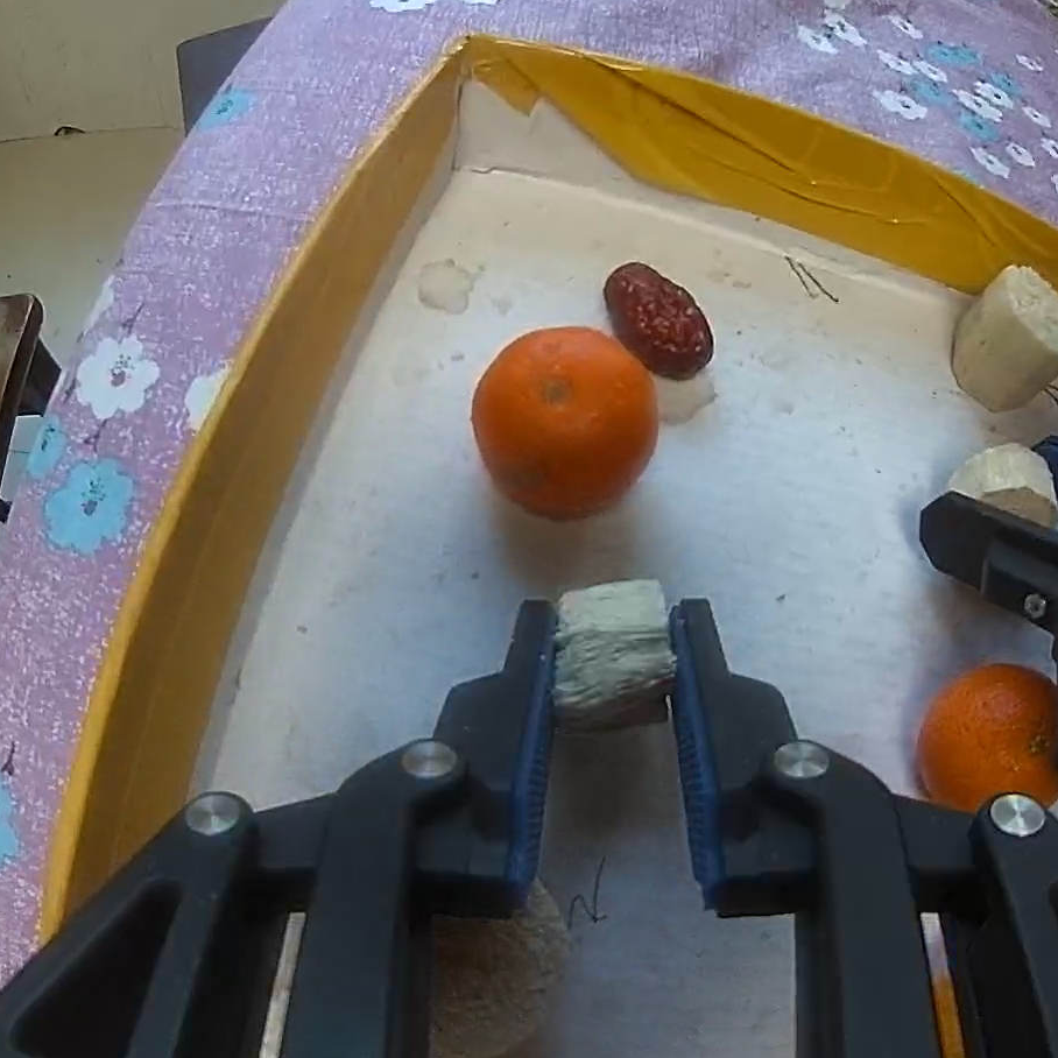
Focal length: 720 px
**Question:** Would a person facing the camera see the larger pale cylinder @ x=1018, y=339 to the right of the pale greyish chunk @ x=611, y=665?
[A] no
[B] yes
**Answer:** A

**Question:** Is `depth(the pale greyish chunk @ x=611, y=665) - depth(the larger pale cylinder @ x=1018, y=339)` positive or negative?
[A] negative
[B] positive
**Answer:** A

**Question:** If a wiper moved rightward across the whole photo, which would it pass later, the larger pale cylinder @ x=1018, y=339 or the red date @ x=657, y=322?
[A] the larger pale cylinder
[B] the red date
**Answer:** A

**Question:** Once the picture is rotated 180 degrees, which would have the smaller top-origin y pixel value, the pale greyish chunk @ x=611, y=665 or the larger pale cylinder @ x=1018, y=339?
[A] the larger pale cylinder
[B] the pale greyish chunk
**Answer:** B

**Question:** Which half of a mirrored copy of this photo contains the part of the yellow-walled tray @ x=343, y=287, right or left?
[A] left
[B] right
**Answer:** B

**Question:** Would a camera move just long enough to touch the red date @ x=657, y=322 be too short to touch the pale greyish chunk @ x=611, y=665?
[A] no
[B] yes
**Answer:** A

